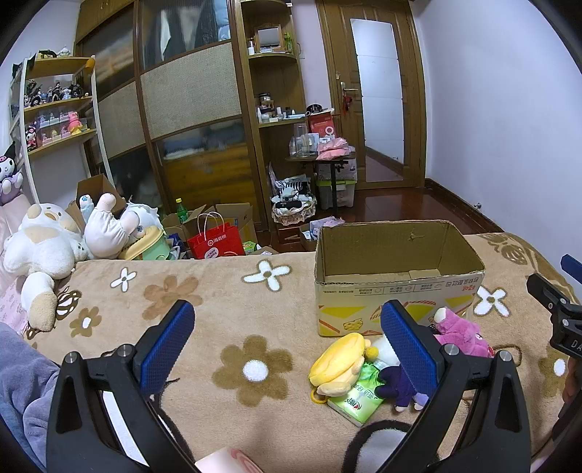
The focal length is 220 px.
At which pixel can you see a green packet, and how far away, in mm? column 358, row 397, 196 millimetres
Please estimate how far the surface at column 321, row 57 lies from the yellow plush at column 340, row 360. 1989 millimetres
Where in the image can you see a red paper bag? column 218, row 246
